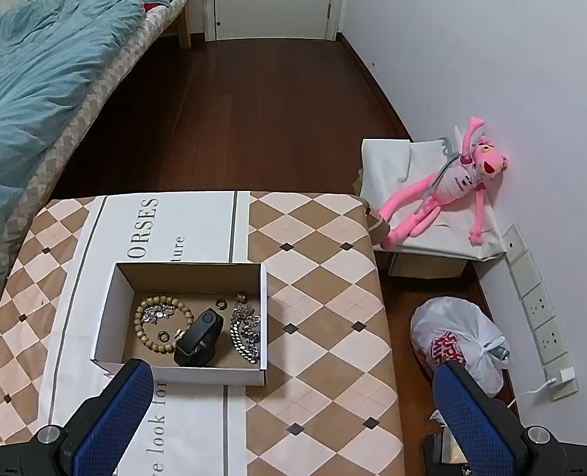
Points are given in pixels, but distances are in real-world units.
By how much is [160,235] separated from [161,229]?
0.036 feet

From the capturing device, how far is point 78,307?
0.386 metres

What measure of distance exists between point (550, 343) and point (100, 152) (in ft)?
5.539

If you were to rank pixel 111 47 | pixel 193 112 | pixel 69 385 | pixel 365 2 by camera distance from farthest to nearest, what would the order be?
1. pixel 365 2
2. pixel 193 112
3. pixel 111 47
4. pixel 69 385

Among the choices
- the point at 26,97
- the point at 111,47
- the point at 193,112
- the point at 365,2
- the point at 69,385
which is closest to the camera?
the point at 69,385

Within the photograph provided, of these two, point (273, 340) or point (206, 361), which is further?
point (273, 340)

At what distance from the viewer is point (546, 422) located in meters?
0.534

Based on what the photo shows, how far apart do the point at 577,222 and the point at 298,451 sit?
26.50 inches

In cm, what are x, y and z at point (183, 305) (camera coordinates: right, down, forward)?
(-13.5, 8.2, 39.7)

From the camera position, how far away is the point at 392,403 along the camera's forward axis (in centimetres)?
34.2

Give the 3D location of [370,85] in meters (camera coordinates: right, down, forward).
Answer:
(0.418, -0.843, 1.686)

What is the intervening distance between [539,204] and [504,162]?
0.527 ft

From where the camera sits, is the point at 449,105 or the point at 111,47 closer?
the point at 111,47

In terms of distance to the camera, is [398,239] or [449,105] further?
[449,105]

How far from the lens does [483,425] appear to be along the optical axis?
0.229 ft

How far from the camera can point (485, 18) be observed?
2.272ft

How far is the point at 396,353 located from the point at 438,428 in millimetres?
236

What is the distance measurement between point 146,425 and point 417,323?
697 mm

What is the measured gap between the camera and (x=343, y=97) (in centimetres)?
163.8

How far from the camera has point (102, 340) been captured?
1.004 feet

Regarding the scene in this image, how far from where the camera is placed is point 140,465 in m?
0.277

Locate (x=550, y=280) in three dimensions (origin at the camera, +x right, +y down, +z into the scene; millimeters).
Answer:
(580, 83, 599)

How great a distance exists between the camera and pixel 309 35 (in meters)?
2.161
